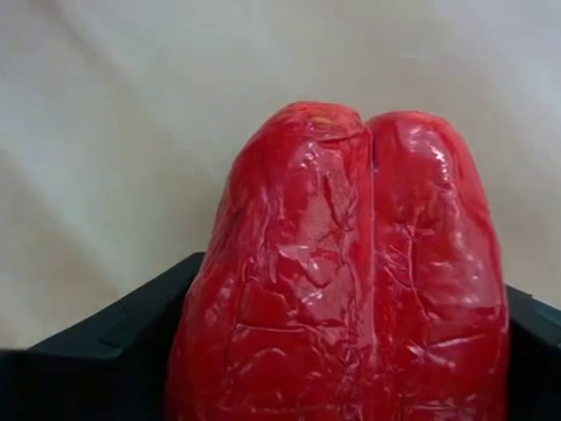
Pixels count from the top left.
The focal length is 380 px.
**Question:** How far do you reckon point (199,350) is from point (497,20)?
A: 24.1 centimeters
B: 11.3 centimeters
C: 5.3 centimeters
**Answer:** B: 11.3 centimeters

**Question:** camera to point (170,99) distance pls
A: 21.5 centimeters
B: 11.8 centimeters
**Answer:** B: 11.8 centimeters

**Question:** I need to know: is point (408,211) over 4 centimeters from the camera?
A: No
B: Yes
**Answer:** B: Yes

